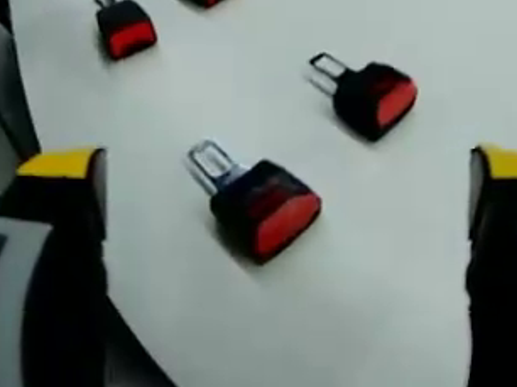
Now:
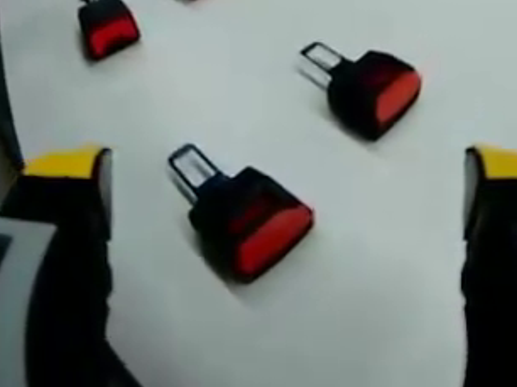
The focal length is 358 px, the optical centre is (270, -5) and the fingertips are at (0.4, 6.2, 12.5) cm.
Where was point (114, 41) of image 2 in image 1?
[132, 43]
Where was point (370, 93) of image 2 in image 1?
[372, 100]
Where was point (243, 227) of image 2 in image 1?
[259, 212]
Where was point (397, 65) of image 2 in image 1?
[396, 75]
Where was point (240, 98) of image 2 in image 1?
[253, 101]
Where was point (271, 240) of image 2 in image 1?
[284, 224]
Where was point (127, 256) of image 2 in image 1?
[146, 243]
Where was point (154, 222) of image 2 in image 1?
[173, 210]
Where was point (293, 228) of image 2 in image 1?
[303, 214]
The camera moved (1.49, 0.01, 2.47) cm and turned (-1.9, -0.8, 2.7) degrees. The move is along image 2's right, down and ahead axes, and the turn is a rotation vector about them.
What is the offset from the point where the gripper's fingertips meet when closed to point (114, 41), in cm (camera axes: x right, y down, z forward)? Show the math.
Match in image 1: (132, 43)
Lens distortion: too large to triangulate
Depth ≈ 28.9 cm
Right of the camera ≈ -13.6 cm
Down from the camera ≈ 4.0 cm
Offset = (right, down, depth) − fingertips = (-13.6, 4.0, 28.9) − (0.4, 6.2, 12.5) = (-14.0, -2.2, 16.4) cm
Between the fingers? no
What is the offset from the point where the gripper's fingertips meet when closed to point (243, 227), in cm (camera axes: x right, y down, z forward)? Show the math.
Match in image 1: (259, 212)
Lens distortion: too large to triangulate
Depth ≈ 13.7 cm
Right of the camera ≈ -1.2 cm
Down from the camera ≈ 10.5 cm
Offset = (right, down, depth) − fingertips = (-1.2, 10.5, 13.7) − (0.4, 6.2, 12.5) = (-1.6, 4.3, 1.2) cm
Between the fingers? no
